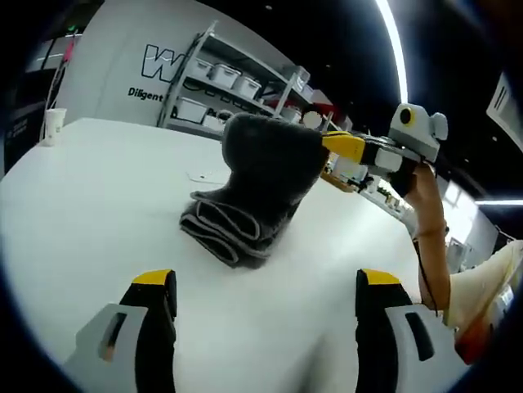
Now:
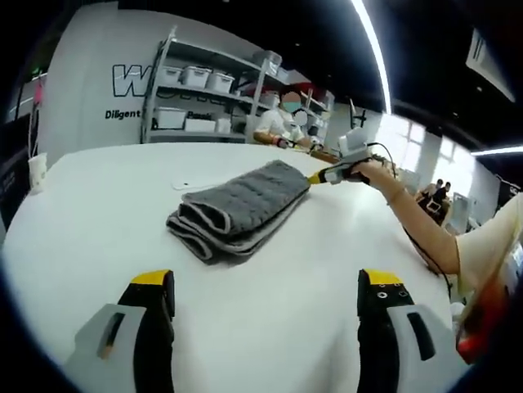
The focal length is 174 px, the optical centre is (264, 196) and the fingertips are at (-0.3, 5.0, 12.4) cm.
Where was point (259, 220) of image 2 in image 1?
[276, 229]
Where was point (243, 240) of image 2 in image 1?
[265, 246]
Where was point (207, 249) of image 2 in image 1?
[234, 253]
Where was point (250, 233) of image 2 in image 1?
[271, 240]
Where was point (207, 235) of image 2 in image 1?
[234, 239]
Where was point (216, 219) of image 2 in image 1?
[243, 223]
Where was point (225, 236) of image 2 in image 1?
[254, 242]
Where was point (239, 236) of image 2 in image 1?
[263, 242]
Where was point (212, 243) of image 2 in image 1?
[239, 248]
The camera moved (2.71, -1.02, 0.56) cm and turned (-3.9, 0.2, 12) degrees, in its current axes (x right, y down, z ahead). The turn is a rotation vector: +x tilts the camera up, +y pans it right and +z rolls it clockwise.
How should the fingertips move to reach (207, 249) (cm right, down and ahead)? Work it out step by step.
Match in image 1: (234, 253)
Lens distortion: too large to triangulate
Estimated depth ≈ 17.6 cm
Right of the camera ≈ -6.3 cm
Down from the camera ≈ 5.8 cm
From the fingertips = (right, down, depth) − fingertips = (-6.3, 5.8, 17.6) − (-0.3, 5.0, 12.4) = (-6.0, 0.8, 5.2) cm
Between the fingers? no
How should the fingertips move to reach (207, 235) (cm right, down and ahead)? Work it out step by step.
Match in image 1: (234, 239)
Lens distortion: too large to triangulate
Estimated depth ≈ 18.2 cm
Right of the camera ≈ -6.4 cm
Down from the camera ≈ 4.3 cm
From the fingertips = (right, down, depth) − fingertips = (-6.4, 4.3, 18.2) − (-0.3, 5.0, 12.4) = (-6.1, -0.7, 5.8) cm
Between the fingers? no
